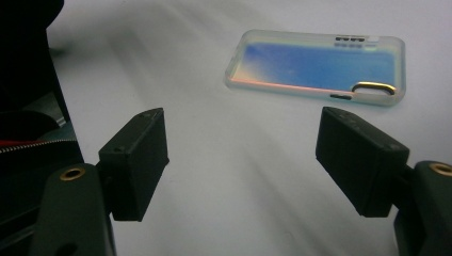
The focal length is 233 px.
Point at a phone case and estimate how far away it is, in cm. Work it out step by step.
Pixel: (319, 64)
Opposite edges: (229, 63), (406, 72)
Apparent size = sqrt((406 - 229)^2 + (72 - 63)^2) = 177 px
Physical size ≈ 15.5 cm
Distance from the camera = focal length * physical size / apparent size = 233 * 15.5 / 177 = 20.4 cm
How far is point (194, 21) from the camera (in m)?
0.300
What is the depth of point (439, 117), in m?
0.162
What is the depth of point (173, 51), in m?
0.274
